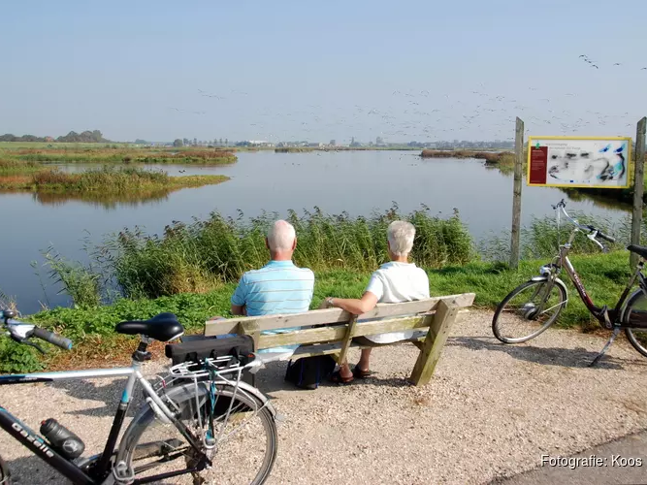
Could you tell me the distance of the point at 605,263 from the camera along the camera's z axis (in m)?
8.19

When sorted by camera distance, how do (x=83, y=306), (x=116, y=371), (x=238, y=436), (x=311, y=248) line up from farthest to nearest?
(x=311, y=248)
(x=83, y=306)
(x=238, y=436)
(x=116, y=371)

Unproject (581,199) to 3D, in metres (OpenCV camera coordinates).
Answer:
(12.74, -2.13, 28.88)

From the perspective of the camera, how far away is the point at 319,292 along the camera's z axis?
23.4 feet

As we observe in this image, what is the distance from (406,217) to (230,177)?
28782mm

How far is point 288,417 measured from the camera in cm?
382

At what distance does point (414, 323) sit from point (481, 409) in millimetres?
733

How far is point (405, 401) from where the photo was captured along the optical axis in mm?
4108

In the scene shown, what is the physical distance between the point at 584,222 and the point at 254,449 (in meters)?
11.1

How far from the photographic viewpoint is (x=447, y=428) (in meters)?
3.73

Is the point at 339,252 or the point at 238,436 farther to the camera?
the point at 339,252

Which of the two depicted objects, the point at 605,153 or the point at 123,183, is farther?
the point at 123,183

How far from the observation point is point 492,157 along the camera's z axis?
2528 inches

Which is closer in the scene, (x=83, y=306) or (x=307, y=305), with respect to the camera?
(x=307, y=305)

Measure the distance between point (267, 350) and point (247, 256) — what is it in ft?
20.4

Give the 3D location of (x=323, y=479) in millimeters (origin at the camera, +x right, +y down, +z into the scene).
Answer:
(0, 1261, 3123)

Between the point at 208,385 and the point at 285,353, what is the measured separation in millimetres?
1153

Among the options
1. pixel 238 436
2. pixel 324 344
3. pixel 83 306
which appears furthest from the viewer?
pixel 83 306

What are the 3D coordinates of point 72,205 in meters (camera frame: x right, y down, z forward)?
(-10.94, -1.63, 25.68)

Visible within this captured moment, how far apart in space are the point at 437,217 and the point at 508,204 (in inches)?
495

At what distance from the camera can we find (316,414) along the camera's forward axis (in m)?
3.85

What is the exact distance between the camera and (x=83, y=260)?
14.0m

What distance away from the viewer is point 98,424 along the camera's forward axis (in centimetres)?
371
